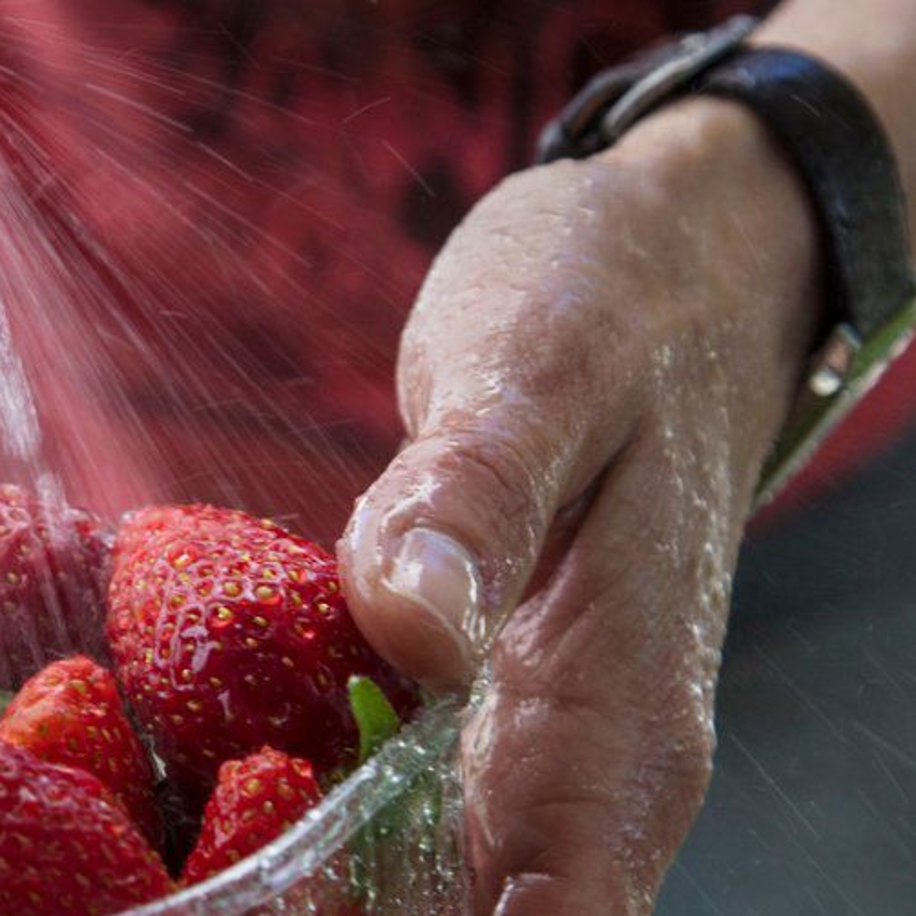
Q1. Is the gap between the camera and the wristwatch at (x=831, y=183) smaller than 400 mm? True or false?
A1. false

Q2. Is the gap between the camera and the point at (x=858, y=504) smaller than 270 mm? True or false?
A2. false

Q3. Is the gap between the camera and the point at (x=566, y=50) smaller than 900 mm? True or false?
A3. true

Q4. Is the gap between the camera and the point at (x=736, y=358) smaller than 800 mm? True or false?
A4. true

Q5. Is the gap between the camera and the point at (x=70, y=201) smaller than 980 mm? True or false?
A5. true

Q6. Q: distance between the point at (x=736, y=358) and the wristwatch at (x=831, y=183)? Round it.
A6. 0.04 m

